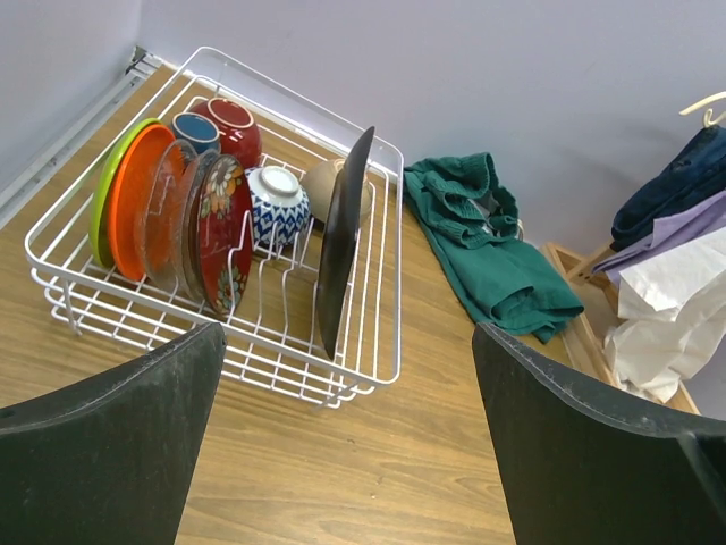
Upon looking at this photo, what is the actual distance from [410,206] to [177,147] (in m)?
0.46

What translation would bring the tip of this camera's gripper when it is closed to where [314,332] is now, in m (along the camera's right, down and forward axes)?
(-0.054, 0.046, 0.380)

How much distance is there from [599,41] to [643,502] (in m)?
0.80

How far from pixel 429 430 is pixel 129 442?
47.5cm

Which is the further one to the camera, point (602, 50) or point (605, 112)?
point (605, 112)

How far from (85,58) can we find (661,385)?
3.335 feet

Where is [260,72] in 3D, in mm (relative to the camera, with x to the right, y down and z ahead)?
(-177, -344, 739)

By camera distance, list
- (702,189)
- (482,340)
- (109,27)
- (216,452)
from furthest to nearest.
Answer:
(702,189) → (109,27) → (216,452) → (482,340)

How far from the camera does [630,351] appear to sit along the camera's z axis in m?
0.73

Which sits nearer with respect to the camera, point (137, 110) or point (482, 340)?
point (482, 340)

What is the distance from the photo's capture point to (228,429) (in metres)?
0.41

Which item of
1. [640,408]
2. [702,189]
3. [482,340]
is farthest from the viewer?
[702,189]

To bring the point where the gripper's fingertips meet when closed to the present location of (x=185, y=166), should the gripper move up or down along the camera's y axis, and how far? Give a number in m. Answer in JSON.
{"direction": "up", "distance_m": 0.130}

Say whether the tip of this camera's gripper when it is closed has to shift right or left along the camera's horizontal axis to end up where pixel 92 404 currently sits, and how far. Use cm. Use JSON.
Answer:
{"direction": "left", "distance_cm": 4.4}

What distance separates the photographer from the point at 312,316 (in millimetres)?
541

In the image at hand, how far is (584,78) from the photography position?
28.30 inches

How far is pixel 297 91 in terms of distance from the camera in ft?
2.49

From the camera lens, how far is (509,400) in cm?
11.3

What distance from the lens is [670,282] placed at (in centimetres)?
55.8

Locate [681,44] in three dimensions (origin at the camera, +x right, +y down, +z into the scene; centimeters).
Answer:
(48.4, -35.7, 67.5)

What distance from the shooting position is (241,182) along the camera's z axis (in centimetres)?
48.4

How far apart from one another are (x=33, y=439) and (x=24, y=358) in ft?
1.25

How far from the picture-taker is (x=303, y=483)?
1.362ft

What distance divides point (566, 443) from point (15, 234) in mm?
511

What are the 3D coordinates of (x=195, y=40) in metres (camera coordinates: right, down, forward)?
(-0.275, -0.383, 0.709)

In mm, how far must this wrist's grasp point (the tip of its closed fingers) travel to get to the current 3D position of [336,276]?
245

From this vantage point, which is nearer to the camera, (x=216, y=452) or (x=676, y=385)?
(x=216, y=452)
